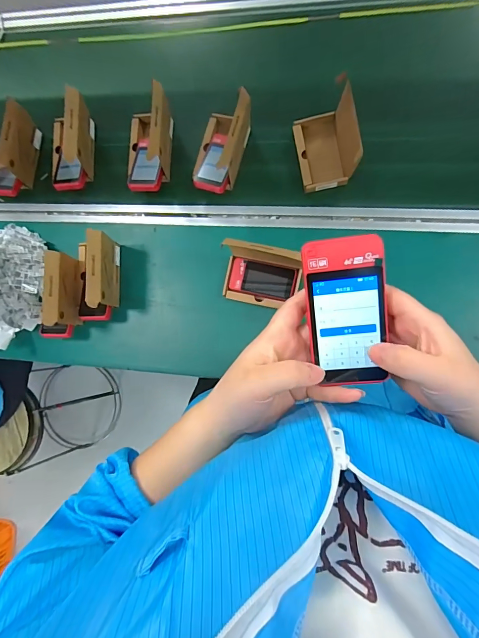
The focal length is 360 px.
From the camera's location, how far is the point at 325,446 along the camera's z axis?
0.256 metres

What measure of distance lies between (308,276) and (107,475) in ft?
0.899

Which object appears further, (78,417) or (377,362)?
(78,417)

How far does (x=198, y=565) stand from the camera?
0.235m

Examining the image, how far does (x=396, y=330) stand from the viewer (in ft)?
0.974

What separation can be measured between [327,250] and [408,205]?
1.632 ft

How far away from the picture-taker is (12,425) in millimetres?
1094

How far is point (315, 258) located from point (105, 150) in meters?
0.702

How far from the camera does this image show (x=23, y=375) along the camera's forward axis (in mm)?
1078

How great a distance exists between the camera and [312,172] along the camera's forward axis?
0.706 m

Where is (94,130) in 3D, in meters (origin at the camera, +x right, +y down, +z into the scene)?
(-0.323, -0.419, 0.805)

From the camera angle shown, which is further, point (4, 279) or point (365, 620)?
point (4, 279)

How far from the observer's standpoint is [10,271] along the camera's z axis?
2.231 feet

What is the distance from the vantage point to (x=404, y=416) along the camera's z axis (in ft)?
0.945

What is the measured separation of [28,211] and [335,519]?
34.25 inches

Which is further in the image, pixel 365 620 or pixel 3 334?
pixel 3 334

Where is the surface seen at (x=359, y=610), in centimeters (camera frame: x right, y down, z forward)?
(6.4, 15.6, 19.4)

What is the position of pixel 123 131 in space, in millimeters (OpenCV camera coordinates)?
(-256, -416, 801)

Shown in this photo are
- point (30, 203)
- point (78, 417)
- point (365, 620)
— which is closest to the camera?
point (365, 620)

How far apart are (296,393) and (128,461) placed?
185 mm

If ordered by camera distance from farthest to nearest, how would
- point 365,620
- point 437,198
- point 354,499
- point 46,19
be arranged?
point 46,19 > point 437,198 > point 354,499 > point 365,620

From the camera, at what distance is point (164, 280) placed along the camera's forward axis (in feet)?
2.430

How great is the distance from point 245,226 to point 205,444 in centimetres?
50.0
